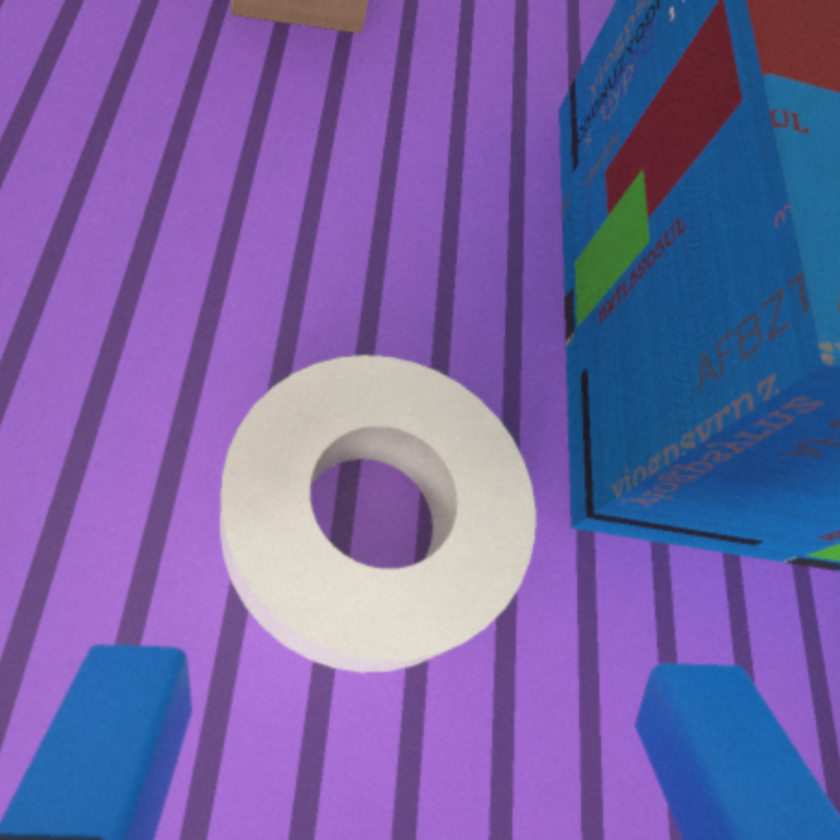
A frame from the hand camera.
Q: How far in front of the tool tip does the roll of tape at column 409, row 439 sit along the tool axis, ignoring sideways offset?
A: Roughly 67mm.
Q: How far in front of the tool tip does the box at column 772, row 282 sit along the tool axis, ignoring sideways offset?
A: Roughly 40mm.
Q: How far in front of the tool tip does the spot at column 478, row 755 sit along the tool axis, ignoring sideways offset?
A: Roughly 29mm.
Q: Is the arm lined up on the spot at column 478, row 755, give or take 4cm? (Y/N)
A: N.
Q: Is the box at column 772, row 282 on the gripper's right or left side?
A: Right.
